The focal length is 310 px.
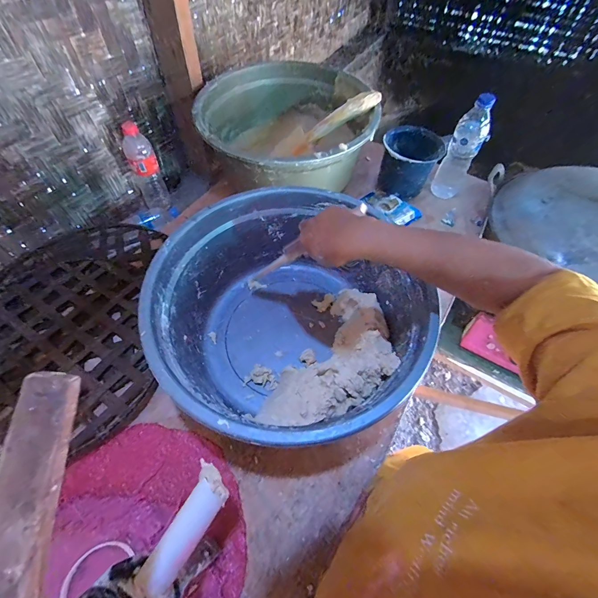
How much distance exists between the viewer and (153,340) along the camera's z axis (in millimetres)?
400

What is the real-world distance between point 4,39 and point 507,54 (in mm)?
1926

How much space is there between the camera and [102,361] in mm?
556

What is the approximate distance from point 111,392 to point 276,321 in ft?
1.020

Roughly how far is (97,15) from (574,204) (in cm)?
102.4

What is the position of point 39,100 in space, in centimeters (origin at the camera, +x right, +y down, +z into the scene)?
(-50.2, -38.3, 59.7)

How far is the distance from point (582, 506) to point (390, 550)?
0.493 feet

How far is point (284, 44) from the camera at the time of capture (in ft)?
3.654

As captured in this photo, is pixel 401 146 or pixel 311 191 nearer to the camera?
pixel 311 191

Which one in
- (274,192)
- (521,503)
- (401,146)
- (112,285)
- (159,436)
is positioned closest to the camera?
(521,503)

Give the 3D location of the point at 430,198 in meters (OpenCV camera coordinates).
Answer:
(0.342, -0.262, 0.802)

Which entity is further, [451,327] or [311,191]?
[451,327]

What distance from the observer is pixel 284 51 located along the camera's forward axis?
1.134m

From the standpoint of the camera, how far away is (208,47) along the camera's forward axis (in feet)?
2.757

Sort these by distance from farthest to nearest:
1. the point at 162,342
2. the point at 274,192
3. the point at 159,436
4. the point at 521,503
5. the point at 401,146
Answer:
the point at 401,146
the point at 274,192
the point at 159,436
the point at 162,342
the point at 521,503

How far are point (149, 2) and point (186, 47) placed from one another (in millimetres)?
94

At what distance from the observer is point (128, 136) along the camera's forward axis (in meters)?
0.725

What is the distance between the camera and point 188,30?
672 mm

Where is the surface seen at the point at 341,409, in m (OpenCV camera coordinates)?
(0.061, 0.158, 0.440)

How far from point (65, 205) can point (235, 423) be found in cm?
70.5

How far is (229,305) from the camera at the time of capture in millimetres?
636

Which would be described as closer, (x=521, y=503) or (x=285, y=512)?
(x=521, y=503)

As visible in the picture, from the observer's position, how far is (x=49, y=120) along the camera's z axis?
0.624 m
